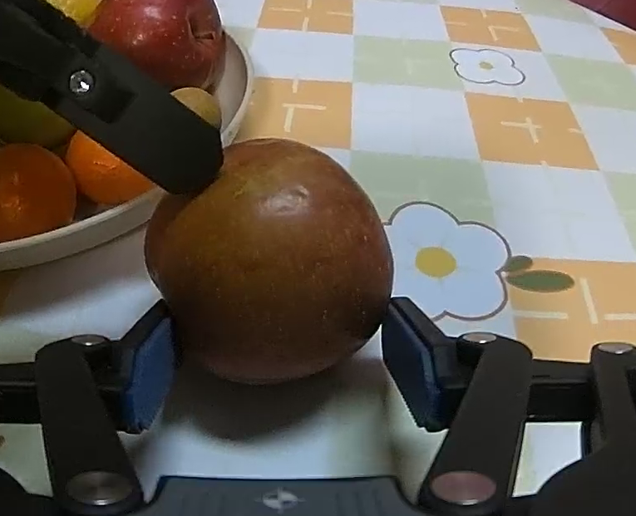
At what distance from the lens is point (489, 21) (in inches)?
13.52

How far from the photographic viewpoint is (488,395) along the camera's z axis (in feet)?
0.262

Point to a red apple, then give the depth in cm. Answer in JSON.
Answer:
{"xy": [160, 17], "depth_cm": 21.5}

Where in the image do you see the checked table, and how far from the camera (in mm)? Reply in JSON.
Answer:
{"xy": [534, 109], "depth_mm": 275}

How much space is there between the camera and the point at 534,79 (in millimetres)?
295

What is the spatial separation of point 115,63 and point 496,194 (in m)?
0.162

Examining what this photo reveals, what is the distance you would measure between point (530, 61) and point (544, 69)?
0.033 feet

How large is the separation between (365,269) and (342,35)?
9.08 inches

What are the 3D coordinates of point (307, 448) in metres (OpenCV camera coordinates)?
(-0.002, 0.050, 0.157)

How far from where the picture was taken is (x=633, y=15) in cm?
76.6

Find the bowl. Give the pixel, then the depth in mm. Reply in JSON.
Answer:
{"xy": [18, 254], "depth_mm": 170}

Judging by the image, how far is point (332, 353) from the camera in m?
0.128

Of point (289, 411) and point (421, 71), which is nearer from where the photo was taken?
point (289, 411)

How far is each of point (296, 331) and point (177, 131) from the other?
4.6cm

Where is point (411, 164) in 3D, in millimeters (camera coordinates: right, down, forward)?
(37, -36, 242)

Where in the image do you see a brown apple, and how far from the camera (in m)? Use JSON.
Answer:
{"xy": [276, 250], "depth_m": 0.116}

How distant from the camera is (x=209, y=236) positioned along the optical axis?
4.62 inches

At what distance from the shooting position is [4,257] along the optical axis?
168 millimetres

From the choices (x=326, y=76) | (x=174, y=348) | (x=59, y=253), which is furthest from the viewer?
(x=326, y=76)

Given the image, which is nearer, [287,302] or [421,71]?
[287,302]

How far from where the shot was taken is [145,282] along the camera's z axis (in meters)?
0.194
